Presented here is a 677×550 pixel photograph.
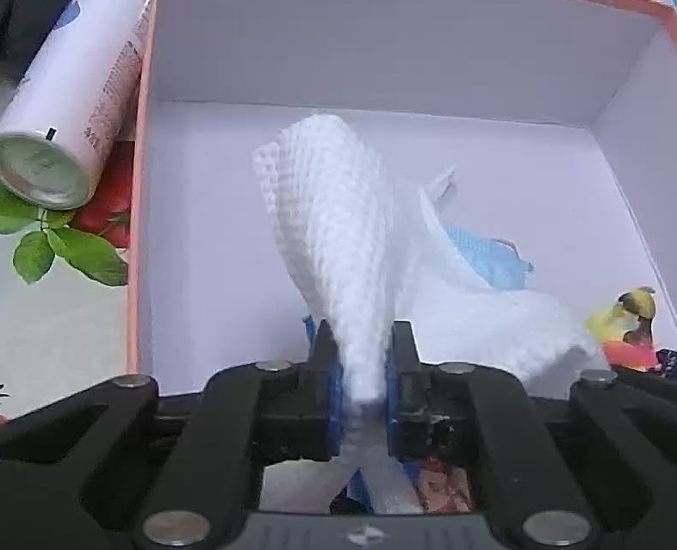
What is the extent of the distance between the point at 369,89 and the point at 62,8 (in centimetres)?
19.4

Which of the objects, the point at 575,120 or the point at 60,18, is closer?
the point at 60,18

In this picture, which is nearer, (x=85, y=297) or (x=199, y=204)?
(x=85, y=297)

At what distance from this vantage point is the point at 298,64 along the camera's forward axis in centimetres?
34.2

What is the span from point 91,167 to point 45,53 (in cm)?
7.1

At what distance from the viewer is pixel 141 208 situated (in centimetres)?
19.2

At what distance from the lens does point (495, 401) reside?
3.63 inches

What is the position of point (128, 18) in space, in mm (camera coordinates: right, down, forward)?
(-116, -136, 318)

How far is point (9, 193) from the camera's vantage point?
30.8 centimetres

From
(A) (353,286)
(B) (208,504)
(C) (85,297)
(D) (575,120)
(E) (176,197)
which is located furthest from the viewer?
(D) (575,120)

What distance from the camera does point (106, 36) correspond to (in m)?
0.305

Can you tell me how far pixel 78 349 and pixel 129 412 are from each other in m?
0.212

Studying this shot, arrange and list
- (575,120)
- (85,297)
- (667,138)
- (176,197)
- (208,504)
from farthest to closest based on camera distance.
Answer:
(575,120)
(667,138)
(176,197)
(85,297)
(208,504)

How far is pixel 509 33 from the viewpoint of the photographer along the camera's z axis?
343 millimetres

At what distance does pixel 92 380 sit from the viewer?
0.273m

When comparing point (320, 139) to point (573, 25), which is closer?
point (320, 139)

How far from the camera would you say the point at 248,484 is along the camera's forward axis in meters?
0.073

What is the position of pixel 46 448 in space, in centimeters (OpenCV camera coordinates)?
(-4.0, 2.5, 8.1)

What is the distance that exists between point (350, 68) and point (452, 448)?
0.292m

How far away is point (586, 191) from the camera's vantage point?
0.401m

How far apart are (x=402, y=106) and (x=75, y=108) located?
0.198 metres

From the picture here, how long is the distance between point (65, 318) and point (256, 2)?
0.590 ft

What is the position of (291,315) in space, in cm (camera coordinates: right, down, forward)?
(-2.3, 2.0, 31.0)
